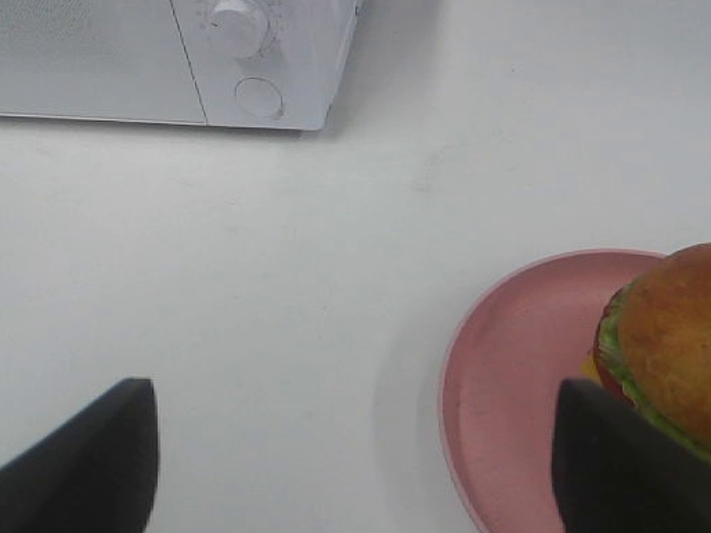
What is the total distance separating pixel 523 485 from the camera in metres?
0.338

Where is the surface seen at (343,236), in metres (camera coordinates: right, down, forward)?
(-0.008, -0.021, 0.469)

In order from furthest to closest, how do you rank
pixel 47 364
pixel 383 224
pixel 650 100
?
pixel 650 100 > pixel 383 224 > pixel 47 364

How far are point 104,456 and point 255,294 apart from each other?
0.349 metres

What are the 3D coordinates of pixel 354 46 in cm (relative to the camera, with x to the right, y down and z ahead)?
(-0.1, -19.9, 62.1)

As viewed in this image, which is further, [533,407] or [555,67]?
[555,67]

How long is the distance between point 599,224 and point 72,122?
424 millimetres

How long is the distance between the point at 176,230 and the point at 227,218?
3.6cm

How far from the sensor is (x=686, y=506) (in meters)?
0.081

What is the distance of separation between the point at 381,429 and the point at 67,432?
0.954 ft

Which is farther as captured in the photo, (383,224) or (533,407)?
(383,224)

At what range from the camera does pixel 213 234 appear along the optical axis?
1.572 feet

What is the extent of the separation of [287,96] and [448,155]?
128 millimetres

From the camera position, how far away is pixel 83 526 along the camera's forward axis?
3.52 inches

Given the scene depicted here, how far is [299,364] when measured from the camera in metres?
0.405

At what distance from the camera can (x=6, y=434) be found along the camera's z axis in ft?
1.284

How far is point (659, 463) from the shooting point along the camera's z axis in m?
0.091

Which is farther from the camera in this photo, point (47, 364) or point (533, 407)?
point (47, 364)

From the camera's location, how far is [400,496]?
351 mm

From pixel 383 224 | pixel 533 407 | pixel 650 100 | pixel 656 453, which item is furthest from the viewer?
pixel 650 100

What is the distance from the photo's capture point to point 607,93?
1.801 feet

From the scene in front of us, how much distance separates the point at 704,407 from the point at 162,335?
11.81 inches

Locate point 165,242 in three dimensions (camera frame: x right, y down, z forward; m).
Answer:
(-0.131, -0.016, 0.478)
